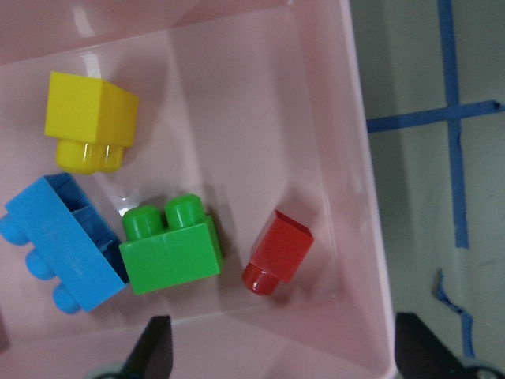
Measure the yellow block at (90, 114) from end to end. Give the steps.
Physical size ≈ 6.0 cm
Edge pixels: (84, 173), (95, 78)
Apparent size = sqrt((95 - 84)^2 + (173 - 78)^2) = 96 px
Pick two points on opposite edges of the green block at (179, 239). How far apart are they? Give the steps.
Physical size ≈ 6.6 cm
Edge pixels: (122, 255), (214, 230)
Apparent size = sqrt((214 - 122)^2 + (255 - 230)^2) = 95 px
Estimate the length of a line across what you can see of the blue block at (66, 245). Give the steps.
Physical size ≈ 9.5 cm
Edge pixels: (24, 189), (107, 299)
Apparent size = sqrt((107 - 24)^2 + (299 - 189)^2) = 138 px
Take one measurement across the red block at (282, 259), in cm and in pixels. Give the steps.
Physical size ≈ 3.2 cm
Edge pixels: (257, 247), (297, 267)
Apparent size = sqrt((297 - 257)^2 + (267 - 247)^2) = 45 px
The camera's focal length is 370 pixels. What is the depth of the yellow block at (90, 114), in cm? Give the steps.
Distance from the camera = focal length * physical size / apparent size = 370 * 6.0 / 96 = 23.1 cm
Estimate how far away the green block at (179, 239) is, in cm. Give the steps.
Distance from the camera = focal length * physical size / apparent size = 370 * 6.6 / 95 = 25.7 cm
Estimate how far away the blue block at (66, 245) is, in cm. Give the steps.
Distance from the camera = focal length * physical size / apparent size = 370 * 9.5 / 138 = 25.5 cm
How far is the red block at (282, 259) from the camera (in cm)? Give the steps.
Distance from the camera = focal length * physical size / apparent size = 370 * 3.2 / 45 = 26.3 cm
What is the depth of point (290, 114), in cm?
27.5
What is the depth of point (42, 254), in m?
0.26
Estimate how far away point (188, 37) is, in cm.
26.9
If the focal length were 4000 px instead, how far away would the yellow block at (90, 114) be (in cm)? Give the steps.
Distance from the camera = focal length * physical size / apparent size = 4000 * 6.0 / 96 = 250.0 cm
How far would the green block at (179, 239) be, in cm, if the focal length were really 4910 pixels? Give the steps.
Distance from the camera = focal length * physical size / apparent size = 4910 * 6.6 / 95 = 341.1 cm
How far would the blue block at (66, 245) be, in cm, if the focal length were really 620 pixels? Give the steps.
Distance from the camera = focal length * physical size / apparent size = 620 * 9.5 / 138 = 42.7 cm
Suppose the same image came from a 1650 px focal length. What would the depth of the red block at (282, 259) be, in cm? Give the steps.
Distance from the camera = focal length * physical size / apparent size = 1650 * 3.2 / 45 = 117.3 cm
